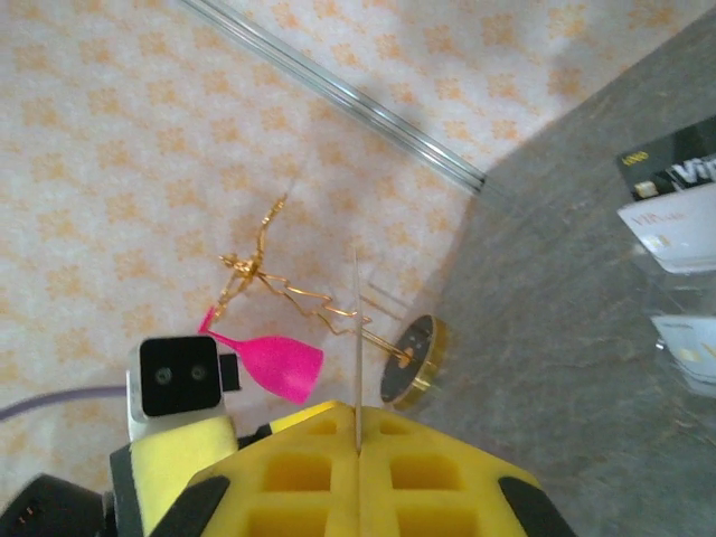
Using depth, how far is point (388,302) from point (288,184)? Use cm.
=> approx. 28.6 centimeters
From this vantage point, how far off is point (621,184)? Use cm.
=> approx. 45.1 centimeters
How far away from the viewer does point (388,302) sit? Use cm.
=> approx. 81.3 centimeters
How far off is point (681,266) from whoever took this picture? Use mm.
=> approx. 264 millimeters
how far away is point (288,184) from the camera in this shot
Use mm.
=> approx. 798 millimeters
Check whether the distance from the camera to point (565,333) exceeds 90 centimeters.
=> no
